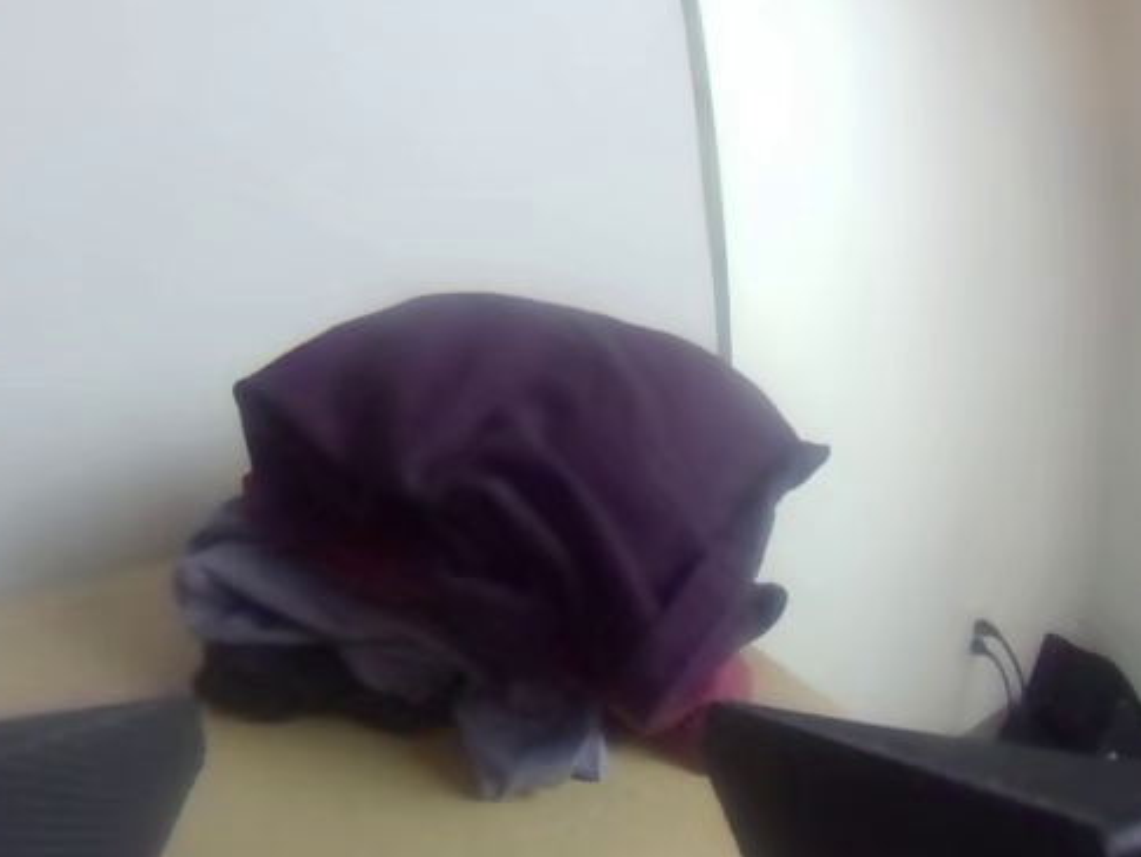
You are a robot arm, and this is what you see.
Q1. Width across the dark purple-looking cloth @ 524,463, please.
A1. 20.1 cm

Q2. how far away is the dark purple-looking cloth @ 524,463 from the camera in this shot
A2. 27.1 cm

